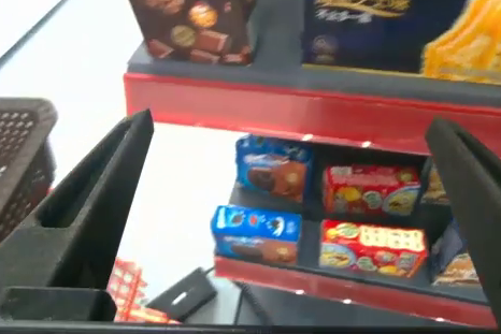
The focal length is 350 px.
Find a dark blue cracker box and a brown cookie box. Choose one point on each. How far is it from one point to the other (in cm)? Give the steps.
Dark blue cracker box: pixel (443, 12), depth ≈ 22.0 cm
Brown cookie box: pixel (190, 1), depth ≈ 24.4 cm
Gap across the image ≈ 16.4 cm
Depth gap = 24.4 - 22.0 = 2.4 cm
Total distance = √(gap across the image² + depth gap²) = √(16.4² + 2.4²) = 16.6 cm
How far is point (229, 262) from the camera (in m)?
0.588
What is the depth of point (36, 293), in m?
0.063
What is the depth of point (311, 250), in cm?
58.6
